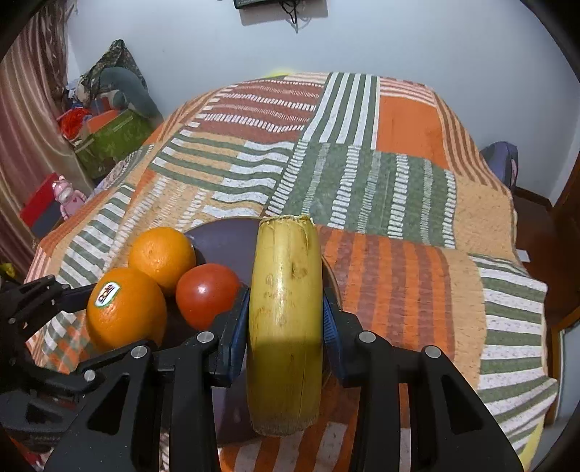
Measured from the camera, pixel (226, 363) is 7 centimetres away.
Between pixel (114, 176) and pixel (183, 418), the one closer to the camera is pixel (183, 418).
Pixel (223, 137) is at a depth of 31 centimetres.
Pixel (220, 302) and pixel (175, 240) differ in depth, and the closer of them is pixel (220, 302).
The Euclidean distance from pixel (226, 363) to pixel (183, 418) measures 3 centimetres.
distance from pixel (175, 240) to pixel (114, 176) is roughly 90 centimetres
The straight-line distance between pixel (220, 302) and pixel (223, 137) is 27 centimetres.
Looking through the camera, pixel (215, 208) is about 25 centimetres away.
